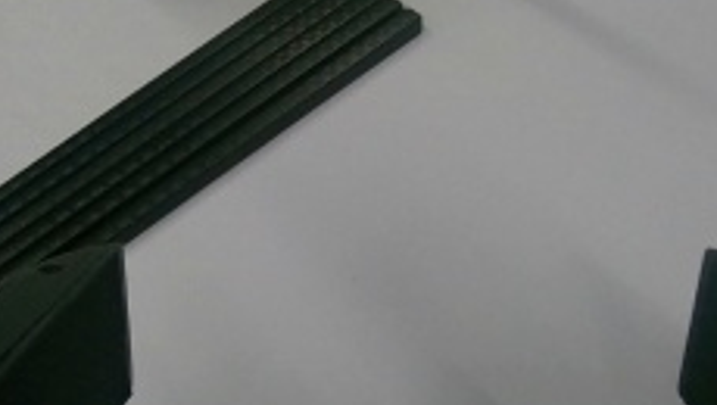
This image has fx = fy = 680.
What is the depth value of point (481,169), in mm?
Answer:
~162 mm.
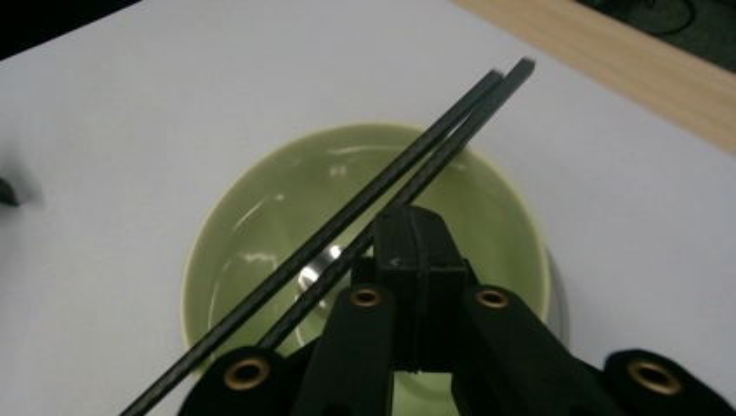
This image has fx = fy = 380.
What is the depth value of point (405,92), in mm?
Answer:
~266 mm.
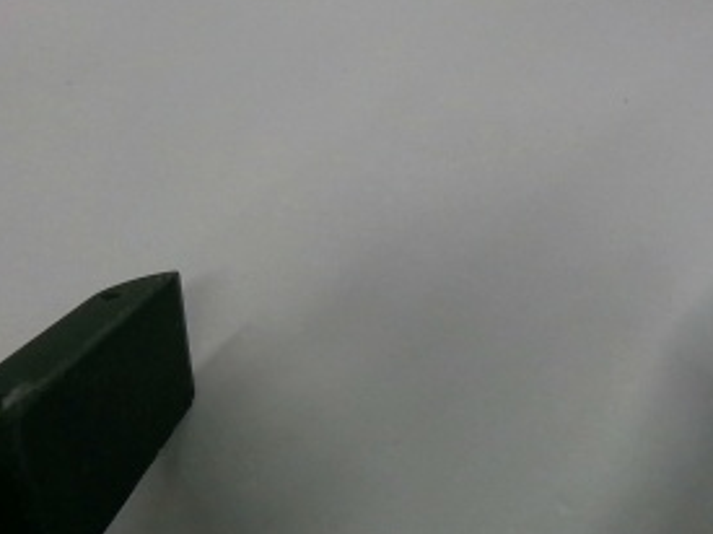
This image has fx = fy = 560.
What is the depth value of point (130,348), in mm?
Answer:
~69 mm.
